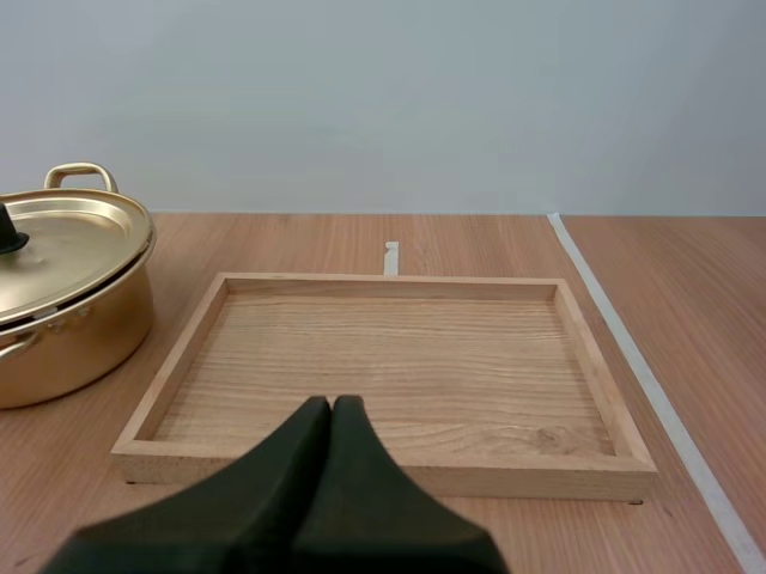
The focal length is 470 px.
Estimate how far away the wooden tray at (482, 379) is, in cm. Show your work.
True size ~ 25.9 cm
Opposite edges: (155, 378), (618, 390)
Apparent size = sqrt((618 - 155)**2 + (390 - 378)**2) = 463 px
Depth = focal length * true size / apparent size = 470 * 25.9 / 463 = 26.3 cm
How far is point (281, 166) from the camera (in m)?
0.45
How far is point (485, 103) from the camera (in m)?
0.41
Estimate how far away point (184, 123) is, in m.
0.43
